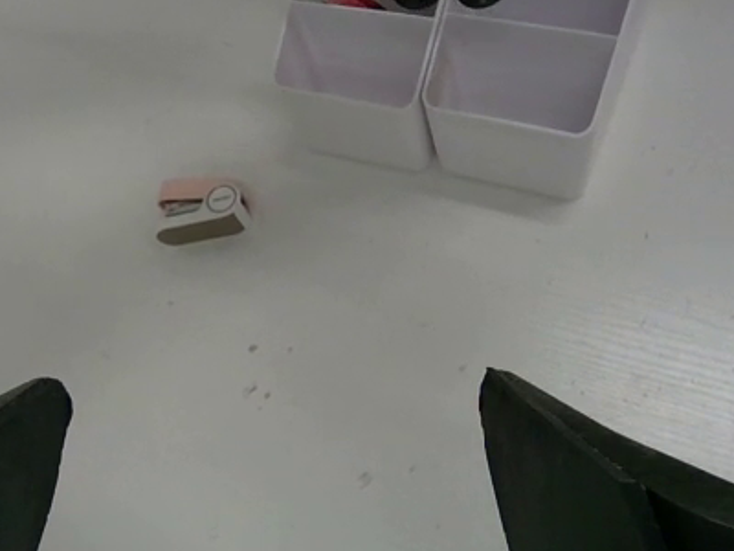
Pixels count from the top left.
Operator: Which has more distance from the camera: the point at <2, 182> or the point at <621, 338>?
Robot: The point at <2, 182>.
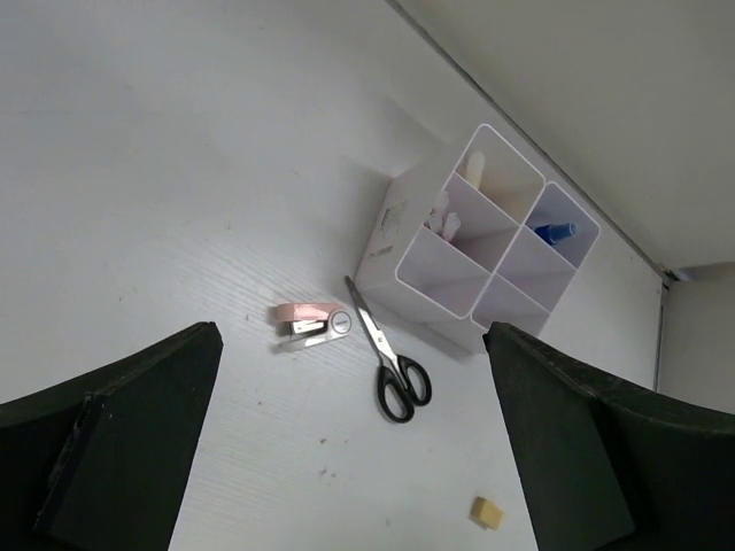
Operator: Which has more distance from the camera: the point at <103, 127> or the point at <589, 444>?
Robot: The point at <103, 127>.
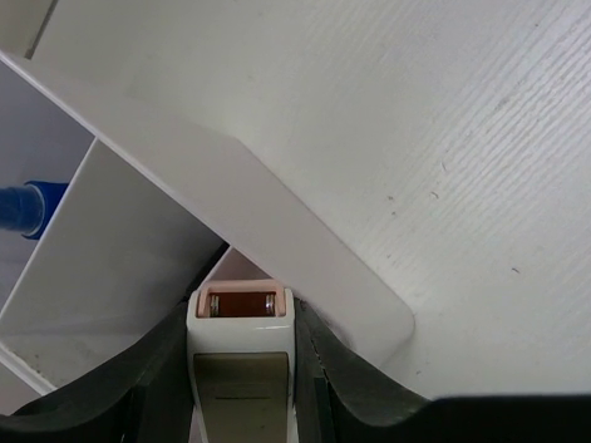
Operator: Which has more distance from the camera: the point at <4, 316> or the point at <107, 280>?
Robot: The point at <107, 280>.
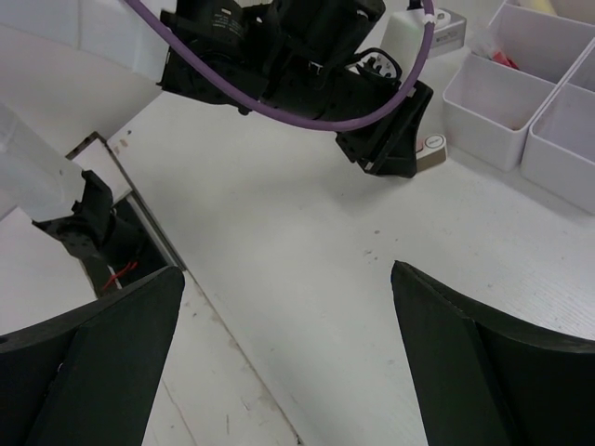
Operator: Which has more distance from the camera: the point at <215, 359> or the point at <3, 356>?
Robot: The point at <215, 359>.
